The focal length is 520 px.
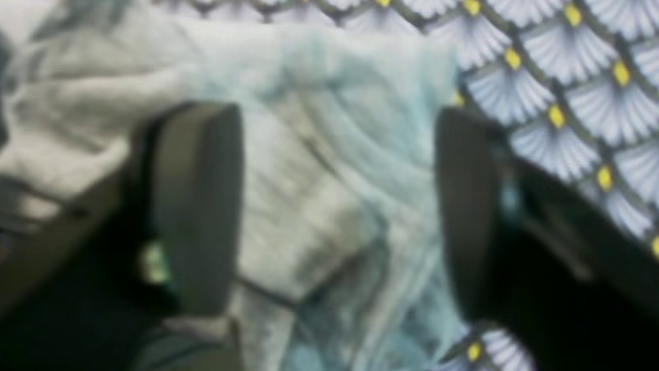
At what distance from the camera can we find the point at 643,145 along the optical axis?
0.582ft

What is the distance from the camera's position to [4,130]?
294 mm

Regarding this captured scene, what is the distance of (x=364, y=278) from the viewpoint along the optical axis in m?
0.200

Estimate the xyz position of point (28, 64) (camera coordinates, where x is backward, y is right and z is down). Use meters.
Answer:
(-0.244, -0.143, -0.058)

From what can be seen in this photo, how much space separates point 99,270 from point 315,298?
0.440 feet

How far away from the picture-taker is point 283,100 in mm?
214

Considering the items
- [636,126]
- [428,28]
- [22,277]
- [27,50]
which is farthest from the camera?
[27,50]

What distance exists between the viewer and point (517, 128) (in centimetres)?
19.5

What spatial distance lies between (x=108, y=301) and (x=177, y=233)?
0.015 meters

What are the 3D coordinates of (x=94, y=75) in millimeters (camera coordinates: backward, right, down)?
(-235, -107, -50)

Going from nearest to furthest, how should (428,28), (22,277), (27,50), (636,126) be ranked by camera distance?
(22,277) < (636,126) < (428,28) < (27,50)

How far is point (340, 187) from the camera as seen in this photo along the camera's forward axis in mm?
201

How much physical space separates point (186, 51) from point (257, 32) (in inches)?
1.37

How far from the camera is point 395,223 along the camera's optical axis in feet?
0.641

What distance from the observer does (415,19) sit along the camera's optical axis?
211 millimetres

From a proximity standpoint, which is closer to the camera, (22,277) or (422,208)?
(22,277)

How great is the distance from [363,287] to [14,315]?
149 mm

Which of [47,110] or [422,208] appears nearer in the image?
[422,208]

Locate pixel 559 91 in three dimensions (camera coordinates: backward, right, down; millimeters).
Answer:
(-190, 86, -35)

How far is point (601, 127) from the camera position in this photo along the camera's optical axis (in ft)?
0.602

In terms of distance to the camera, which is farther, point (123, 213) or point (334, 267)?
point (334, 267)

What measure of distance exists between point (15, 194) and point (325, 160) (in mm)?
201
